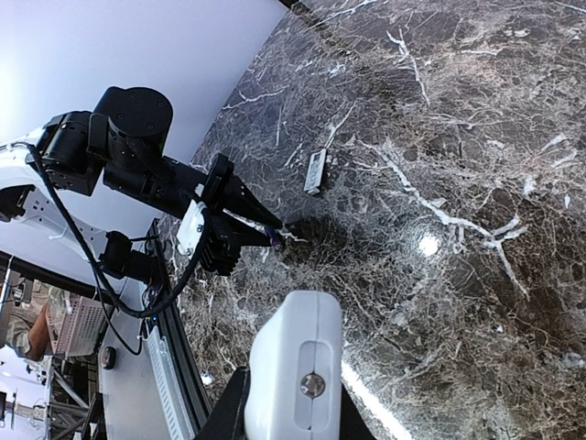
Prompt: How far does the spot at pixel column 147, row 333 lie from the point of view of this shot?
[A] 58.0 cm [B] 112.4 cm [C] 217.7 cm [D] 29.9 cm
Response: A

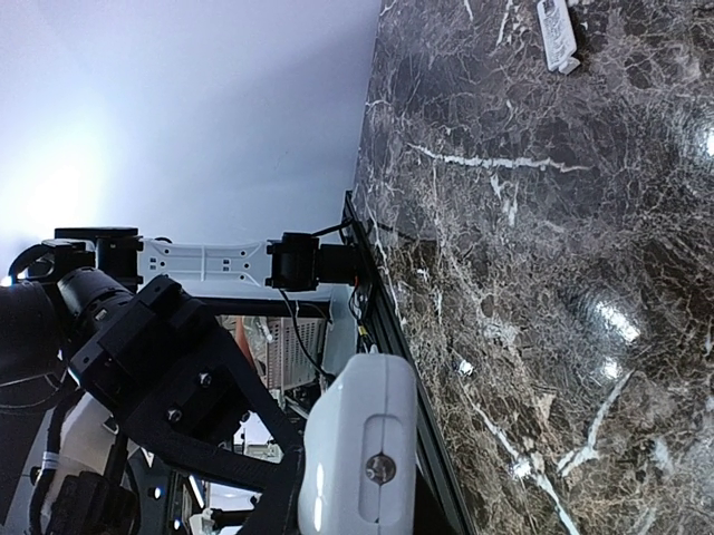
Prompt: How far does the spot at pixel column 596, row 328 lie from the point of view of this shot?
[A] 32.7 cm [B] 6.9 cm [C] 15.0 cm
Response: C

